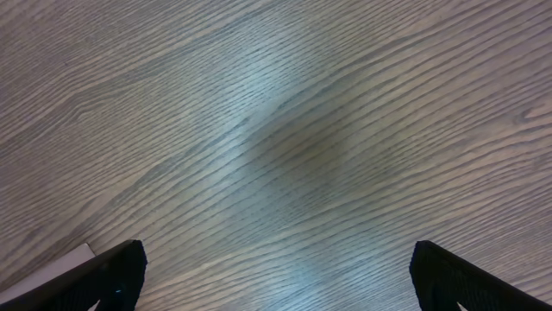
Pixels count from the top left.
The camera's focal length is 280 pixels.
### The surface at (382, 23) to the surface at (413, 178), how far? No need to be exact. Tell me briefly.
That's roughly 15 cm.

### distance from camera to the surface at (359, 189)? No need to be exact. Tell me briefly.
The depth is 29 cm.

### What is the depth value of the surface at (483, 190)? No need to be exact. Tell me briefly.
Around 28 cm.

### What's the 3D distance the surface at (46, 226) to the surface at (483, 190)? No need to be exact. Tell me briefly.
Looks like 47 cm.

### In this picture, how far from the camera is the surface at (382, 23)? No need to be exact. Tell me briefly.
That's 26 cm.

### How far does the camera sit from the surface at (306, 61)? No need to be exact. Tell me briefly.
Its depth is about 27 cm.

